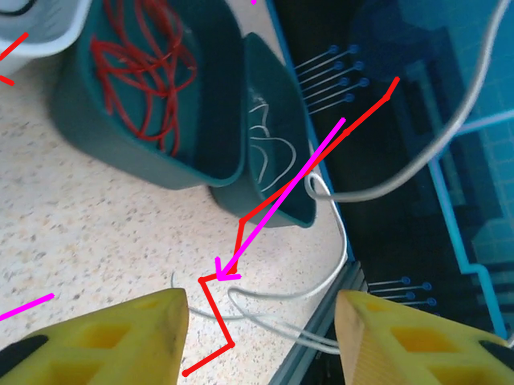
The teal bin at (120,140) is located 6in from the end effector's fingertips.
